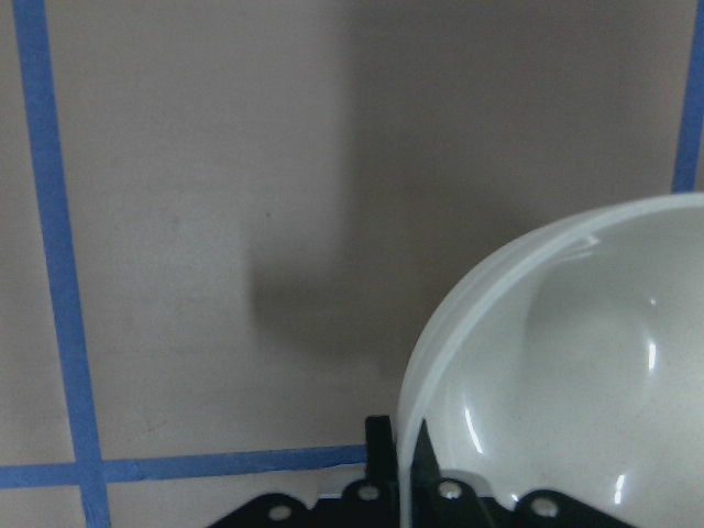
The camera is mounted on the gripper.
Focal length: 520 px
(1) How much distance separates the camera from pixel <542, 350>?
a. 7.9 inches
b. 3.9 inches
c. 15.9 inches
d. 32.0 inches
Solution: a
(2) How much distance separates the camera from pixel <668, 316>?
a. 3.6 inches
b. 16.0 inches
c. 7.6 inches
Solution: c
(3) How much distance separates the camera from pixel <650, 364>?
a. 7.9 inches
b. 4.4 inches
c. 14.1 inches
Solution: a
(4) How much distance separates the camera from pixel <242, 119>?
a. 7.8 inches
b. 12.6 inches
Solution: a
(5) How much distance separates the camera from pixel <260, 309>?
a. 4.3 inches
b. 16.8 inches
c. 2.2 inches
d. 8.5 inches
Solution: d
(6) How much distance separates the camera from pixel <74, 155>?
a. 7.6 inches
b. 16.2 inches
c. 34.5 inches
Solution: a
